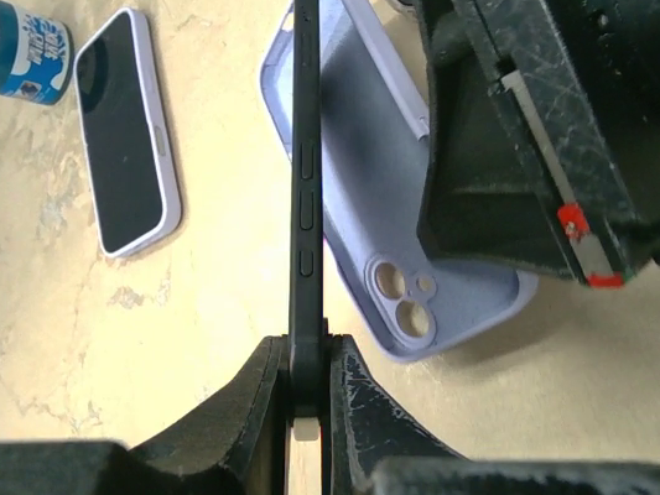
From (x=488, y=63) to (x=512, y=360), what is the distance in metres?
0.124

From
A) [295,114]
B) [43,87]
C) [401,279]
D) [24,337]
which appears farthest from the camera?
[24,337]

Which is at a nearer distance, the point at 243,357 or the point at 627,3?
the point at 627,3

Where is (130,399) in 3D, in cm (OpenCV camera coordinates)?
(-12.9, 9.9, 34.5)

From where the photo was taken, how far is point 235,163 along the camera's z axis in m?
0.291

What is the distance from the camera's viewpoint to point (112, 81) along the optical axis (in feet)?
1.128

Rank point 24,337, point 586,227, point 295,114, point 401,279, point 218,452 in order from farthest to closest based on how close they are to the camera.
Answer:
point 24,337 → point 401,279 → point 295,114 → point 586,227 → point 218,452

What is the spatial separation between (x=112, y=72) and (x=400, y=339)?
0.260 metres

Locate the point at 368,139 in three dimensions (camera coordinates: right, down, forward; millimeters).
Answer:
(15, -41, 202)

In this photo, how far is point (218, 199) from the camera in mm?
298

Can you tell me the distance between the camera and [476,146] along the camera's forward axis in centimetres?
14.6

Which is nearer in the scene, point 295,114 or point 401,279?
point 295,114

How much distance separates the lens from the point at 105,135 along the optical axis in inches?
13.71

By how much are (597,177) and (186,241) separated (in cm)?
25.8

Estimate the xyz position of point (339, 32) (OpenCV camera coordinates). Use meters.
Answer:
(0.004, -0.081, 0.201)

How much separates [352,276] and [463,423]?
0.244ft

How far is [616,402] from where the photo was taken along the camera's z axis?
0.176 meters

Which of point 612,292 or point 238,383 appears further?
point 612,292

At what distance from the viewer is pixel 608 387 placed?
0.177 m

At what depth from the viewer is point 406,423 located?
84 millimetres

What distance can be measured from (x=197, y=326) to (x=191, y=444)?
0.240m

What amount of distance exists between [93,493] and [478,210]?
5.58 inches

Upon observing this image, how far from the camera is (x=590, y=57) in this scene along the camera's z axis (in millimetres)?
88
